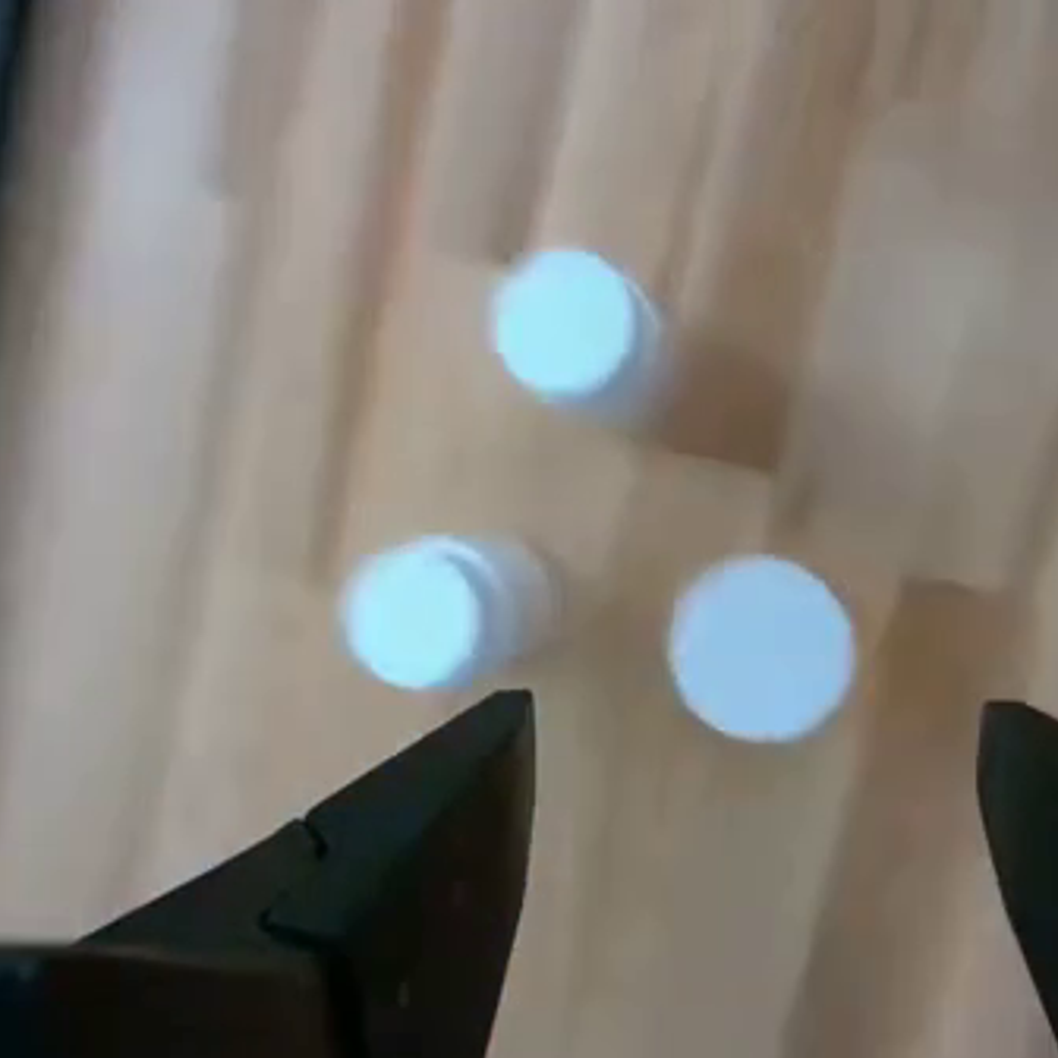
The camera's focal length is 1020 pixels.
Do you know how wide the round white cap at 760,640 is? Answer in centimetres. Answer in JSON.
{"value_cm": 4.4}

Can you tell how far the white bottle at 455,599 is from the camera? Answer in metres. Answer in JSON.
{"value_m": 0.253}

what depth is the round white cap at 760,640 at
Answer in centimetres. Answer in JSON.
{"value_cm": 24.9}

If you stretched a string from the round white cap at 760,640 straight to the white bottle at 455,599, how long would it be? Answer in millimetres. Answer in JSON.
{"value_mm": 76}

